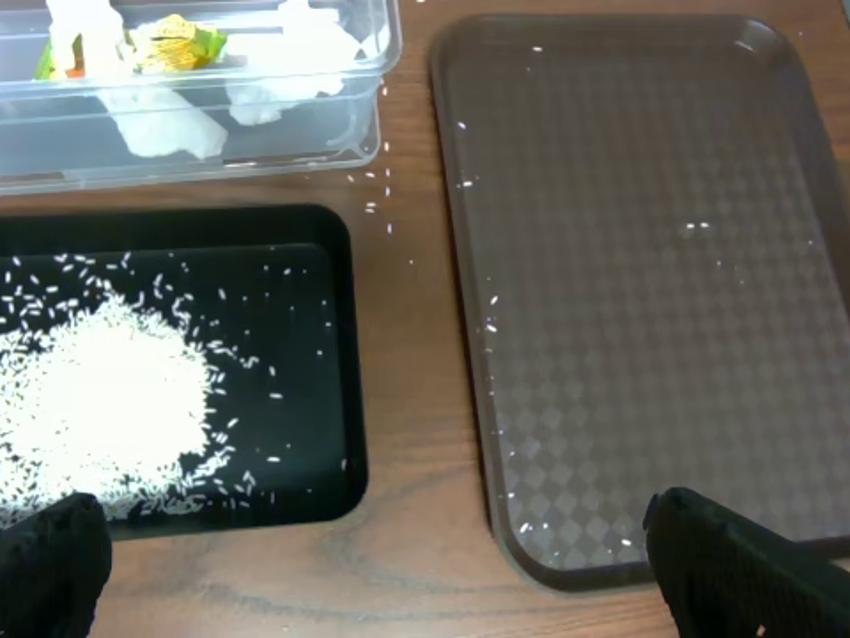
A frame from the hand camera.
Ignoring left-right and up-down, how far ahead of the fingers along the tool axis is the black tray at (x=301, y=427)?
21.9 cm

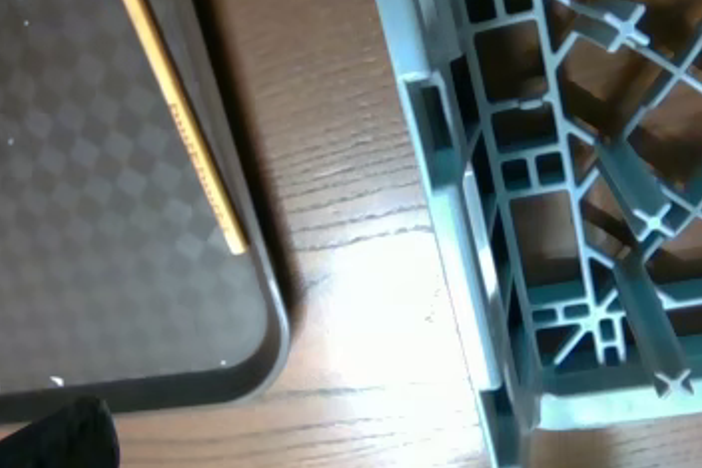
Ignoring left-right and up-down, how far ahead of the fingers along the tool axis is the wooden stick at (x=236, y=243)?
19.2 cm

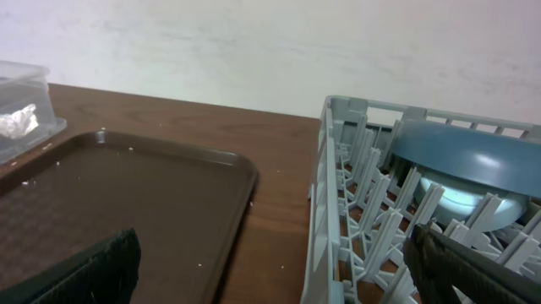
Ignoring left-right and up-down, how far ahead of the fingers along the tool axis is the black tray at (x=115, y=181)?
24.3 cm

